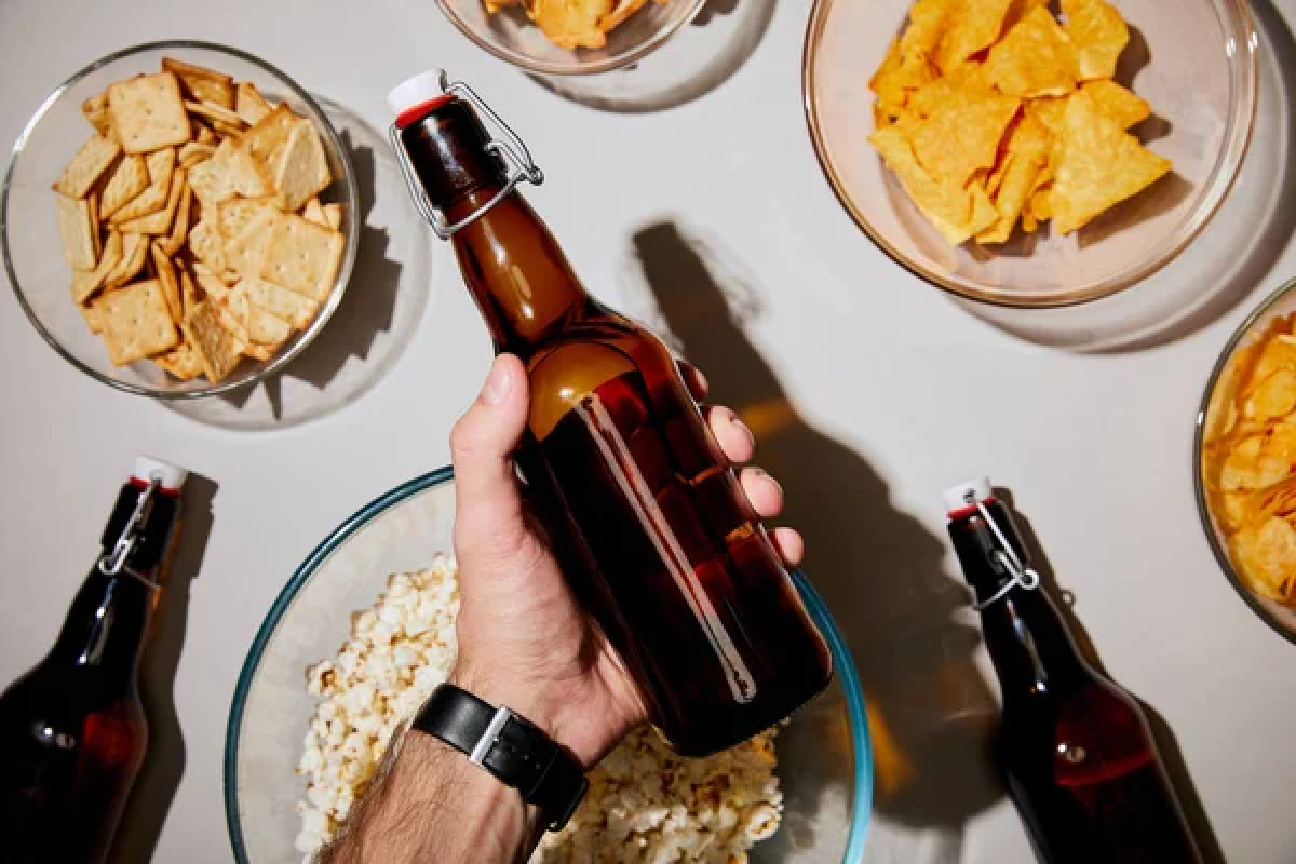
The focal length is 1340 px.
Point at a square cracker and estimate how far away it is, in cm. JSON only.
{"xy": [303, 255], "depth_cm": 54.9}
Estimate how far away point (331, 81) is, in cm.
57.4
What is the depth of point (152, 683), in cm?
58.5
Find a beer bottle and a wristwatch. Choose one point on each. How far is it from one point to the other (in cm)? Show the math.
Beer bottle: pixel (616, 450), depth ≈ 44.0 cm
Wristwatch: pixel (506, 750), depth ≈ 48.9 cm
Offset across the image ≈ 11.8 cm
Depth offset = 48.9 - 44.0 = 4.9 cm
Distance = sqrt(offset across the image^2 + depth offset^2) = sqrt(11.8^2 + 4.9^2) = 12.8 cm
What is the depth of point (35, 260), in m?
0.573
